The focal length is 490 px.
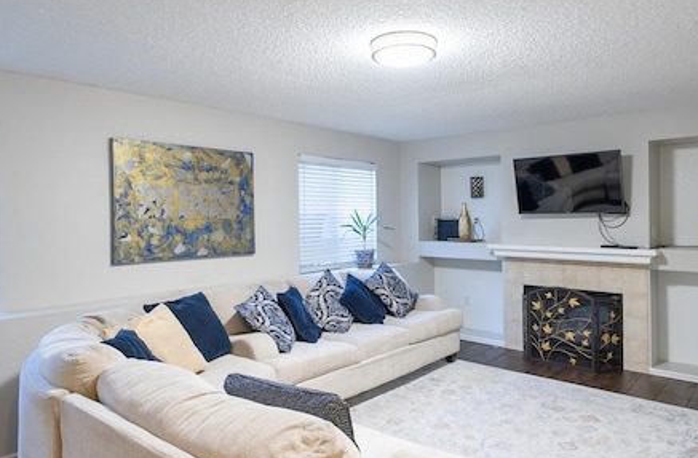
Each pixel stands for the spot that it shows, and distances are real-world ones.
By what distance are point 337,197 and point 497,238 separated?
79.7 inches

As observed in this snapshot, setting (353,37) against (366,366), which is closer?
(353,37)

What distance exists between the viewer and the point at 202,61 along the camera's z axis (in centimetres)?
311

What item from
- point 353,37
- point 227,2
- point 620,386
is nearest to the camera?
point 227,2

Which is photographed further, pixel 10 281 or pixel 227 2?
pixel 10 281

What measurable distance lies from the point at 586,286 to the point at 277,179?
3.24 m

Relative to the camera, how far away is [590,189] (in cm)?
466

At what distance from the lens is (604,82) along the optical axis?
3467mm

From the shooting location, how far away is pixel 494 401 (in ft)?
12.5

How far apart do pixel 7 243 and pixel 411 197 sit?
13.9 ft

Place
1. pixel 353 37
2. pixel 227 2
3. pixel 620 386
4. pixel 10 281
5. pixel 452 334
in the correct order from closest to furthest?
pixel 227 2, pixel 353 37, pixel 10 281, pixel 620 386, pixel 452 334

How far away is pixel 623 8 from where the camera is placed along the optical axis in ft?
7.35

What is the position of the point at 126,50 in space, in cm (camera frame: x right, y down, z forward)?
(-127, -103, 292)

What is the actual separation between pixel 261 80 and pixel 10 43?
142cm

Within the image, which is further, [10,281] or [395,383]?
[395,383]

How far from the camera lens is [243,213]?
4.60m

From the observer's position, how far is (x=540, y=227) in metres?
5.18

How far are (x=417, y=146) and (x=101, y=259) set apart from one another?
385 cm

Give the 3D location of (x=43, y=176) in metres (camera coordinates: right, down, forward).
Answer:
(-2.07, -0.36, 3.51)

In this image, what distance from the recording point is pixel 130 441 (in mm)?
1494

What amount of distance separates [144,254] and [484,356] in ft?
11.2

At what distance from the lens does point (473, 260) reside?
6150 mm

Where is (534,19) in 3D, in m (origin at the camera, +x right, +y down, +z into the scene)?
(0.93, -1.05, 2.39)
